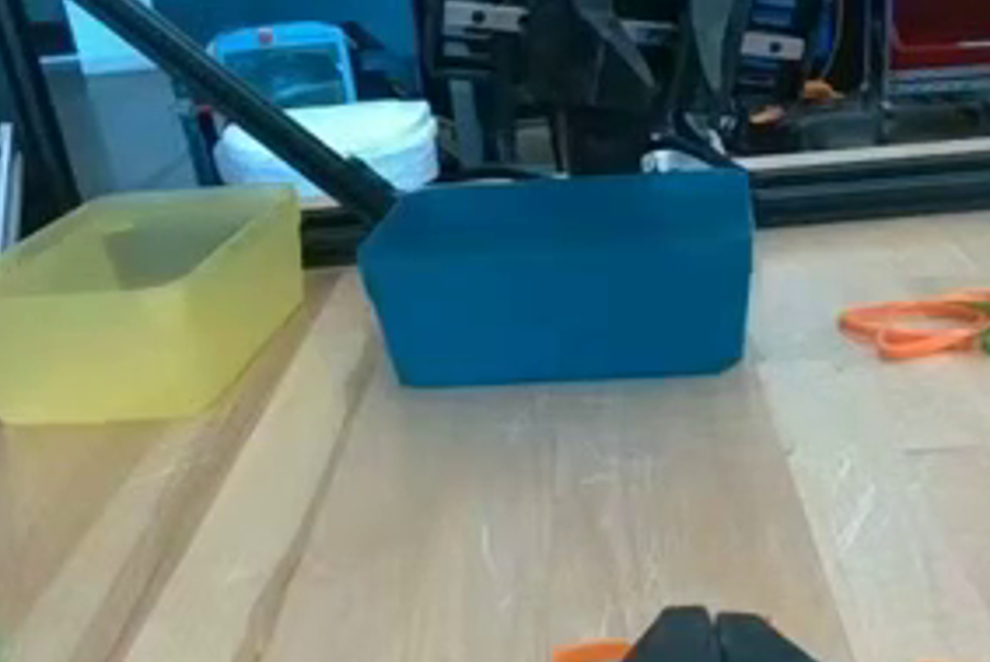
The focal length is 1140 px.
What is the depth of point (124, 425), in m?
0.535
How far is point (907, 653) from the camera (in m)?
0.344
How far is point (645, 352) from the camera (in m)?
0.530
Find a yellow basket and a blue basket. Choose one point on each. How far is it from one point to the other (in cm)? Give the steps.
Yellow basket: at (113, 320), depth ≈ 51.5 cm
Blue basket: at (557, 278), depth ≈ 51.0 cm
Gap in the image plane ≈ 20.3 cm
Depth gap = 51.5 - 51.0 = 0.5 cm
Distance = √(gap in the image plane² + depth gap²) = √(20.3² + 0.5²) = 20.3 cm
